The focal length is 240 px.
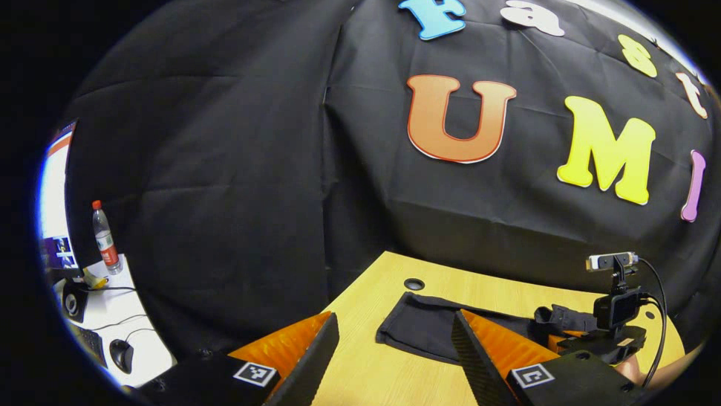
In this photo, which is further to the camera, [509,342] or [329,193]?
[329,193]

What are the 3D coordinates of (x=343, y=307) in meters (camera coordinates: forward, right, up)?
(0.445, -0.042, -0.240)

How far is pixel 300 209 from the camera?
77.1 centimetres

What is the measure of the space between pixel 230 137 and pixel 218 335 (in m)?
0.77

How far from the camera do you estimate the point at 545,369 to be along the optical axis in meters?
0.05

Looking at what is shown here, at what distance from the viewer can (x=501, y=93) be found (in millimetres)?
529

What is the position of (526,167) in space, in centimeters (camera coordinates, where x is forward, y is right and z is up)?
(52.0, 43.6, 12.0)

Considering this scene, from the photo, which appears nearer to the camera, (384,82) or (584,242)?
(584,242)

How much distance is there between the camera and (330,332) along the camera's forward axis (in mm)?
122

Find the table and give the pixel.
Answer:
(388, 404)

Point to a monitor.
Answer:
(56, 203)

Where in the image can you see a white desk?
[143,345]

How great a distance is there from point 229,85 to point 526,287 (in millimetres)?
1129

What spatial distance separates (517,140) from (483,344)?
0.64 meters

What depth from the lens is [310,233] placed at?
80.3 cm

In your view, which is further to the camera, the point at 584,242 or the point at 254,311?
the point at 254,311

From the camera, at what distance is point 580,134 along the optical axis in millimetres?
414

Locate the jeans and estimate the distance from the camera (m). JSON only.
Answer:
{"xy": [422, 322], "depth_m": 0.393}

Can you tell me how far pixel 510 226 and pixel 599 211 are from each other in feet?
0.95

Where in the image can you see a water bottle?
[105,236]

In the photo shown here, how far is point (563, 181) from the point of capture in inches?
18.30

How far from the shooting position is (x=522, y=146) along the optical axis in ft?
1.71
